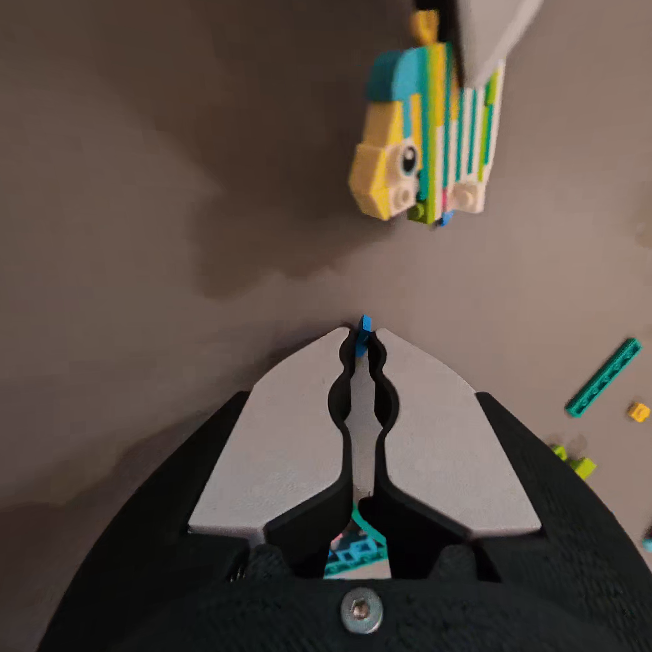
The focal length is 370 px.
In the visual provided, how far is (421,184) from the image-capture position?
3.85 inches

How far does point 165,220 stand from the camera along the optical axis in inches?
5.27

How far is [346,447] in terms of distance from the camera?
7.8 cm

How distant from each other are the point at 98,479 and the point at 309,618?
0.423 ft

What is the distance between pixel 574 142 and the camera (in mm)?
147

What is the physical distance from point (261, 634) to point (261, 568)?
0.01 meters

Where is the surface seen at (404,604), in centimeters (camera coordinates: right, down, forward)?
(1.1, 3.8, 4.6)

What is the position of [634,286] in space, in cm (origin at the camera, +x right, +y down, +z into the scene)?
(14.9, -1.8, 16.1)

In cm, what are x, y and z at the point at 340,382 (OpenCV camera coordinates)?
(0.5, 1.6, 9.9)

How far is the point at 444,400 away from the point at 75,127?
0.450 ft

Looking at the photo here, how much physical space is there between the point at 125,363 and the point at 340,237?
0.295 ft

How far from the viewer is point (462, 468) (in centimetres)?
7.0

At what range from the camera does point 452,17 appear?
0.09 metres

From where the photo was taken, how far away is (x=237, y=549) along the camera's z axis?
0.06 m

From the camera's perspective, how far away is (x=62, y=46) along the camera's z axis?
124mm

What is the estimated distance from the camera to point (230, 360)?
5.65 inches
